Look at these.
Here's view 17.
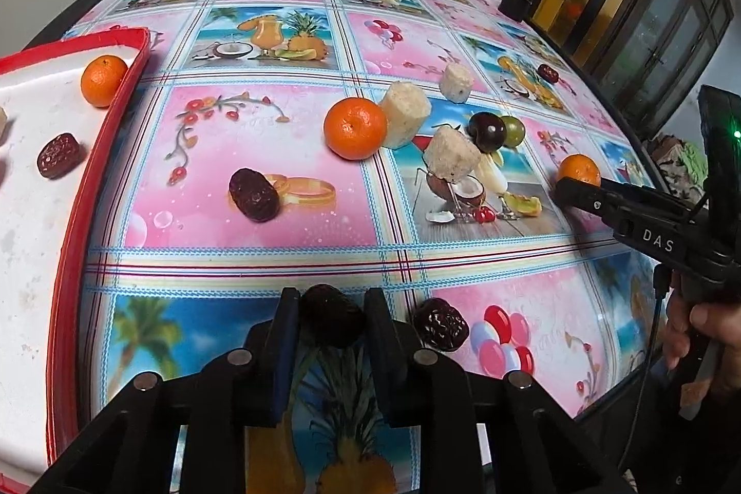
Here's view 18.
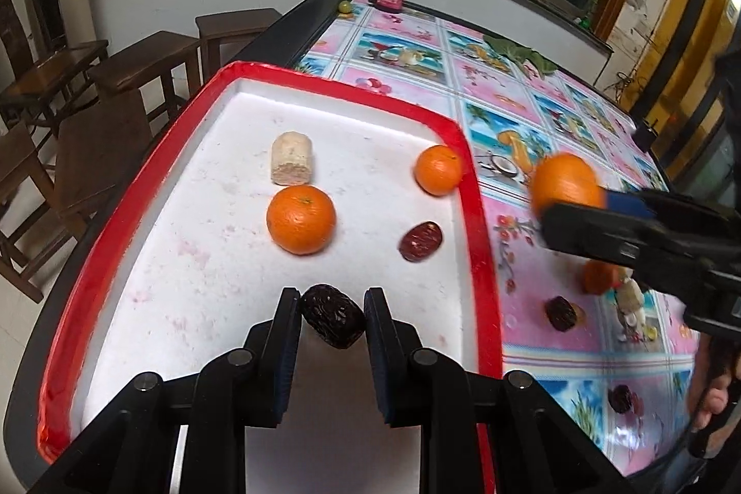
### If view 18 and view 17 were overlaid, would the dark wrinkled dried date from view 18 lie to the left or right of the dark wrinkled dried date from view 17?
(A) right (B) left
(A) right

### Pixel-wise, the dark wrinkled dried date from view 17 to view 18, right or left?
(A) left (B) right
(B) right

